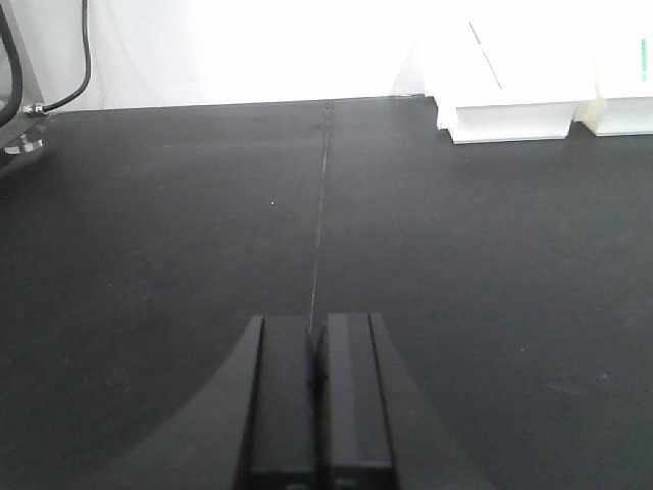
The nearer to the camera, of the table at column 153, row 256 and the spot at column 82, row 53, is the table at column 153, row 256.
